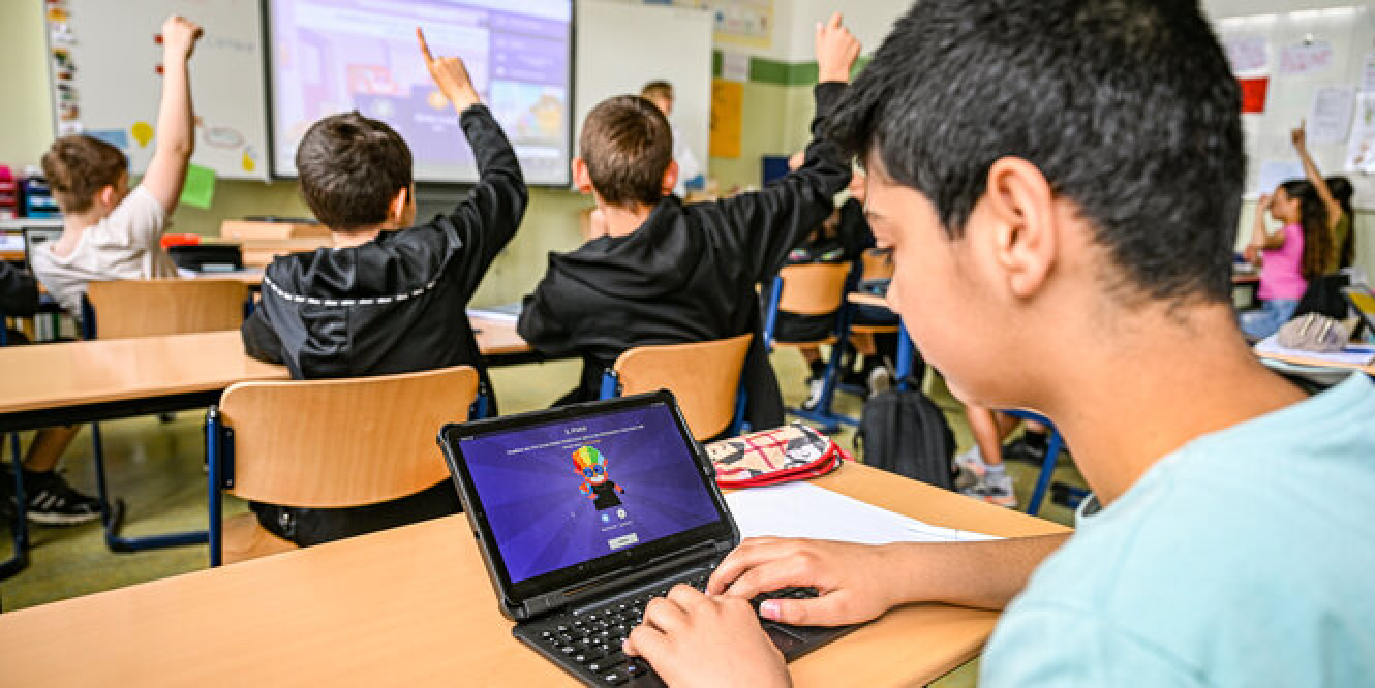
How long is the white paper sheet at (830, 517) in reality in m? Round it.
0.3

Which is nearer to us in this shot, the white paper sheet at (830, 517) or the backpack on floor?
white paper sheet

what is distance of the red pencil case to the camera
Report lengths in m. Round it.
1.2

